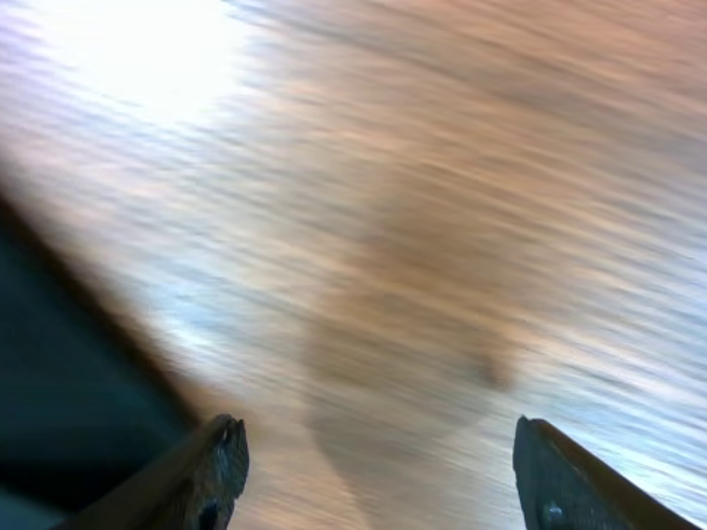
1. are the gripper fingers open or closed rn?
They're open, with a wide gap between the tips.
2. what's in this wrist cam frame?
A blurry close-up of a brown wood-grain surface with glare on it, a dark object at the left edge and two black gripper fingertips at the bottom.
3. How far is it from the spot at pixel column 100, row 205 over to the spot at pixel column 13, row 71 in millimetres? Roughly is fine.
About 32mm apart.
4. At what distance from the camera does the point seen at column 2, row 384 appear in millimetres? Roughly is fine.
The point seen at column 2, row 384 sits about 125mm away.
5. Next, the distance between the point seen at column 2, row 384 and the spot at pixel column 685, row 418. In millimetres, please. Roughly is fine.
roughly 164mm
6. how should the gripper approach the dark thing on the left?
slowly, its shape is unclear
